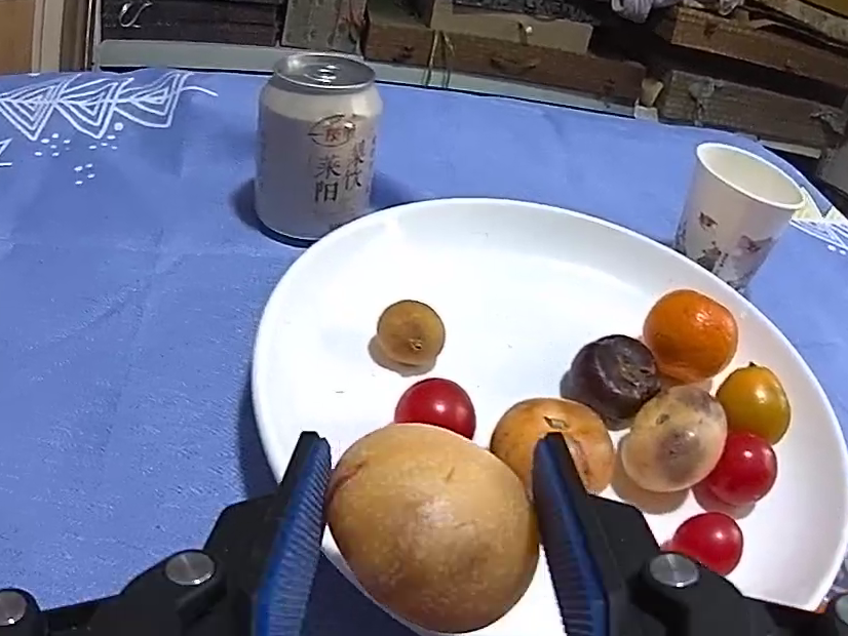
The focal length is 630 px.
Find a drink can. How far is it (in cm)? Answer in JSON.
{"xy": [318, 161], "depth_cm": 30.7}
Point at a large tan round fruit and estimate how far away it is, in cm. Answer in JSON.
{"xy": [434, 525], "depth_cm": 9.6}
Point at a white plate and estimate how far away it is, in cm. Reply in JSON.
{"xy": [511, 246], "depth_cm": 33.0}
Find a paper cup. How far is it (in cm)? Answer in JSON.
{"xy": [737, 215], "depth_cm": 31.7}
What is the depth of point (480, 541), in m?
0.10
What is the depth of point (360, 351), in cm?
26.3
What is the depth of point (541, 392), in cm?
27.0
